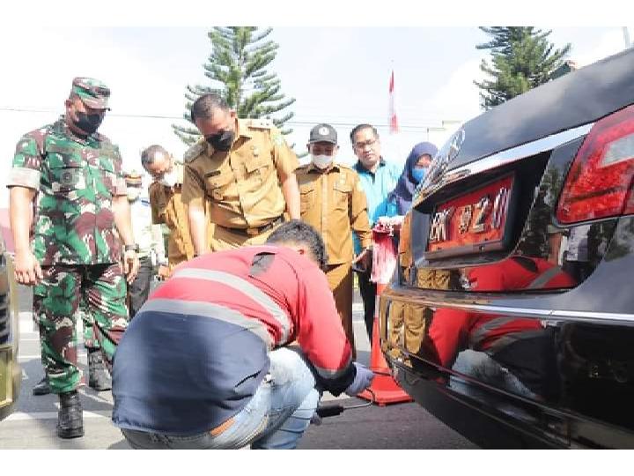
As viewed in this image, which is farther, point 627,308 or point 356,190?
point 356,190

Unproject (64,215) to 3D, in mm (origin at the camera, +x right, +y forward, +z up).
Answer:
(-1243, 3123, 111)

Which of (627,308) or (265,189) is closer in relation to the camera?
(627,308)

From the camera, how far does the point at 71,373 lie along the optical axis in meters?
2.93

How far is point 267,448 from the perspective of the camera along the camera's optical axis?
2037 mm

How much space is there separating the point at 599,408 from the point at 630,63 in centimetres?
66

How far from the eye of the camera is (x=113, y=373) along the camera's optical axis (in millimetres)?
1860

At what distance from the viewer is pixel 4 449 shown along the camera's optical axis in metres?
2.70

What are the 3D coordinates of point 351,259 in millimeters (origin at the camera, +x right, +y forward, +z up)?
(242, 4406, -150)

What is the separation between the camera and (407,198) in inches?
169

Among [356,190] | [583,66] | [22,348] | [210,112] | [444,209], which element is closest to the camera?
[583,66]

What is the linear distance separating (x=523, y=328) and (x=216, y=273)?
0.93m

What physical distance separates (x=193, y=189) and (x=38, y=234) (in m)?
0.87

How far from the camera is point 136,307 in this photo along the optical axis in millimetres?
5688

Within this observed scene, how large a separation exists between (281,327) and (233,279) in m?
0.21

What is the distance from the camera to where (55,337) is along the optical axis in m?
2.97

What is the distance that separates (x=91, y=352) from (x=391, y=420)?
2193mm

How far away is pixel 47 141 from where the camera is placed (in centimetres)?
304

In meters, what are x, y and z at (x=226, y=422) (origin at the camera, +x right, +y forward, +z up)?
(-0.26, 1.79, -0.52)

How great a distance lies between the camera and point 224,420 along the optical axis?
5.86 feet

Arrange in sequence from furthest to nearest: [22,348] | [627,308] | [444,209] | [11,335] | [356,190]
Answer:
[22,348] > [356,190] > [11,335] > [444,209] > [627,308]

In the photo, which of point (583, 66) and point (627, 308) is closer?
point (627, 308)

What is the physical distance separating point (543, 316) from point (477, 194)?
0.45 m
